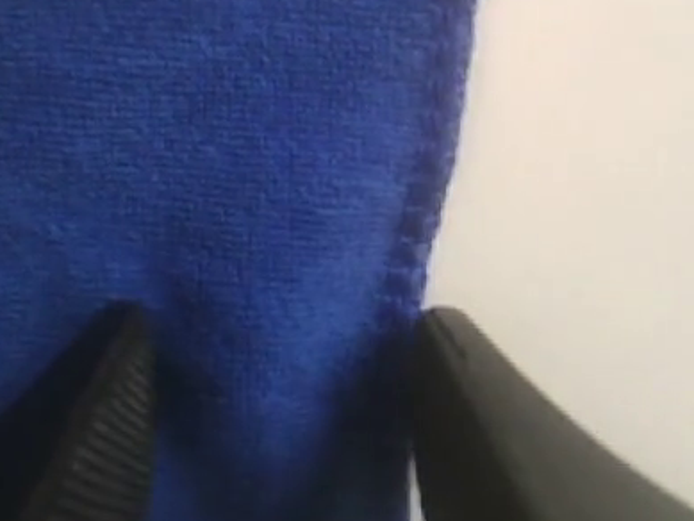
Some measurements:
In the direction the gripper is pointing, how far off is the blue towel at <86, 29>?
~0.5 inches.
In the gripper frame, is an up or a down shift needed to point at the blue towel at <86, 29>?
Up.
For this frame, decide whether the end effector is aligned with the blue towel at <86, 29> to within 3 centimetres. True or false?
False.
